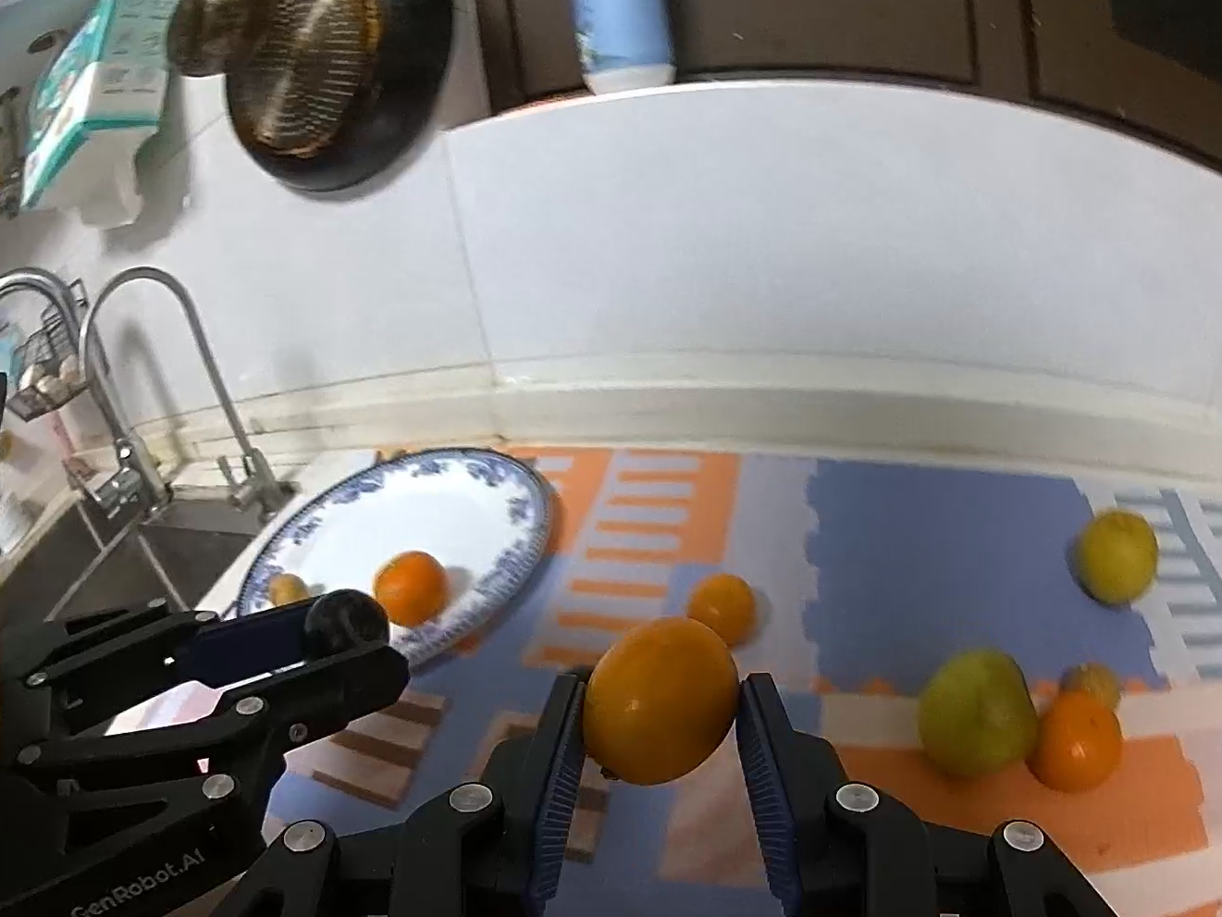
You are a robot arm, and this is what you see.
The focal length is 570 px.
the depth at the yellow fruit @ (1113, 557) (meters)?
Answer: 0.218m
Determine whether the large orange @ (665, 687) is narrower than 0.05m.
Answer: Yes
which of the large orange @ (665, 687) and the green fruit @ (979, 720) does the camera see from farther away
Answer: The green fruit
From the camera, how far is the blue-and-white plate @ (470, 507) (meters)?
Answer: 0.356m
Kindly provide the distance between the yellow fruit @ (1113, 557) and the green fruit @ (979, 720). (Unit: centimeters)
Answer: 13.8cm
